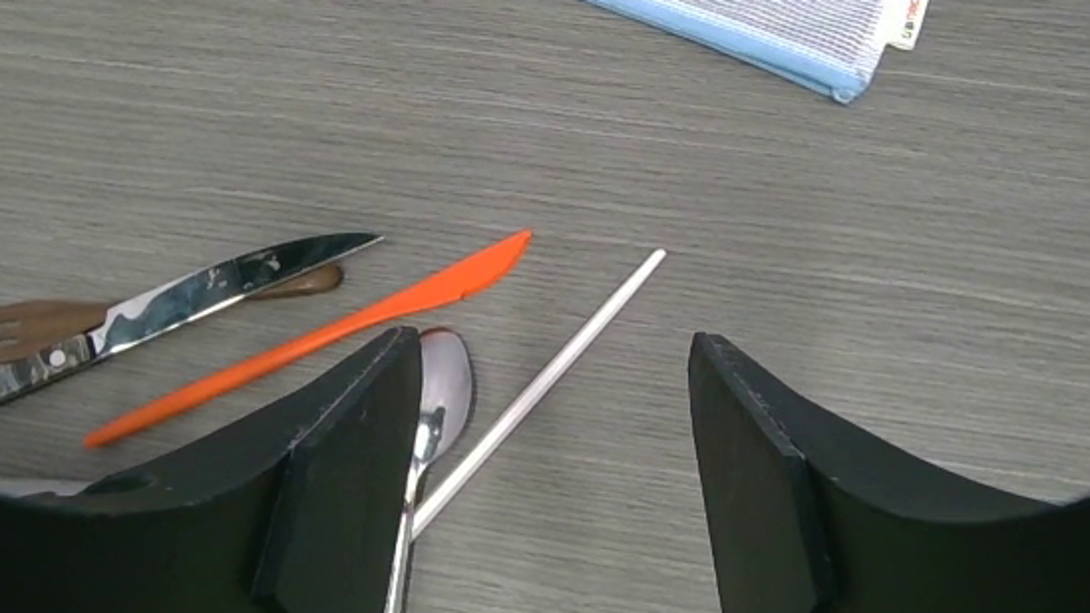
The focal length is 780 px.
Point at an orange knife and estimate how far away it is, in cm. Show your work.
Location: (494, 261)
Opposite edges: (96, 447), (524, 250)
Span in pixels = sqrt((524 - 96)**2 + (447 - 250)**2) = 471 px
Physical span ~ 18.1 cm
Distance from the camera = focal length * physical span / span in pixels = 780 * 18.1 / 471 = 30.0 cm
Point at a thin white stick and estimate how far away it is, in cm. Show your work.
Location: (587, 335)
Opposite edges: (414, 526), (661, 251)
Span in pixels = sqrt((661 - 414)**2 + (526 - 251)**2) = 370 px
Physical span ~ 13.9 cm
Distance from the camera = focal length * physical span / span in pixels = 780 * 13.9 / 370 = 29.3 cm
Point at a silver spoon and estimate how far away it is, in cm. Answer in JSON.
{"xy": [446, 359], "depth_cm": 29.9}
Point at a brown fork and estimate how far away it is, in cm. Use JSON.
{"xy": [8, 331], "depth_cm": 30.8}
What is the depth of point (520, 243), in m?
0.309
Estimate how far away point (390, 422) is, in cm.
12.8
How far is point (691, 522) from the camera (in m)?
0.281
